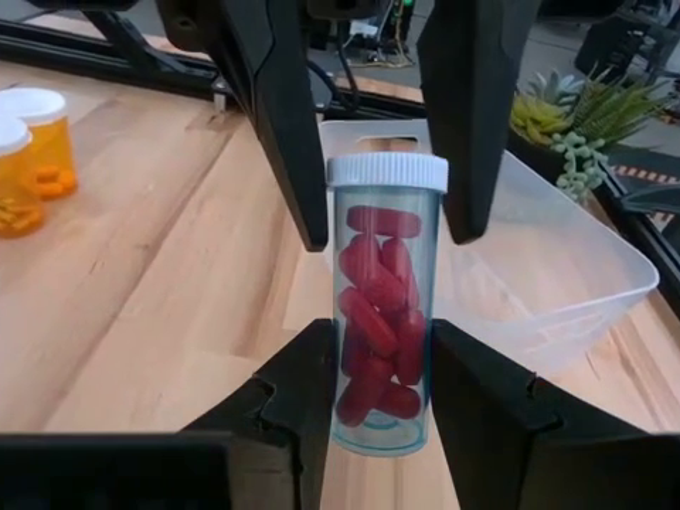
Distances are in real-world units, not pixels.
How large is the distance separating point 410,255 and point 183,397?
0.588 ft

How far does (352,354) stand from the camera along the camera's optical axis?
98 mm

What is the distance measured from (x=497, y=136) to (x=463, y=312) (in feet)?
0.714

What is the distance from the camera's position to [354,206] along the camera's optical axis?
98 millimetres

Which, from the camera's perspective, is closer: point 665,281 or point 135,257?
point 135,257

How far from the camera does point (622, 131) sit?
1.372ft

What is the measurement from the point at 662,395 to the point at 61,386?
0.348m

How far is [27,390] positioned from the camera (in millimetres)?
220

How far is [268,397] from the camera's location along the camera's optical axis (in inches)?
2.64

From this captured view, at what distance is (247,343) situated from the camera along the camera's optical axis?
0.264 metres

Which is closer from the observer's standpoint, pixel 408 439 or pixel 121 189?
pixel 408 439

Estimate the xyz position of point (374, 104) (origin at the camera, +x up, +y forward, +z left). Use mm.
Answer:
(179, 546, -41)

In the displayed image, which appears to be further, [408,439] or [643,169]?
[643,169]

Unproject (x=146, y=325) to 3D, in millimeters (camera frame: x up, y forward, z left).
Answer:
(-40, 262, 110)

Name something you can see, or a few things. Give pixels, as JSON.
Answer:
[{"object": "clear bin", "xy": [557, 262]}]

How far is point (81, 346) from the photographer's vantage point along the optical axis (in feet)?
0.800

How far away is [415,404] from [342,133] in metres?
0.258

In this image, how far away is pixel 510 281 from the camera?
1.140 ft
